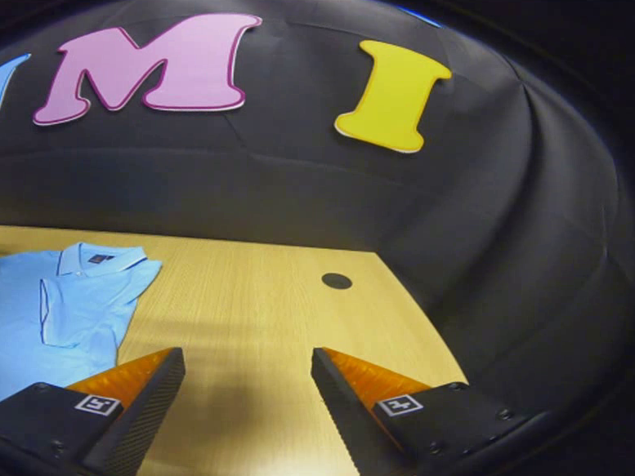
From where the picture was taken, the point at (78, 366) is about 5.2in away.
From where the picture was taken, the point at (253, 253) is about 20.1in away.
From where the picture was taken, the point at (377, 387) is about 3.6in away.
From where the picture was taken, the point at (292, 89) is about 12.3in away.
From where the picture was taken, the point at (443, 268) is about 23.5in away.
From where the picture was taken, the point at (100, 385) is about 2.1in away.
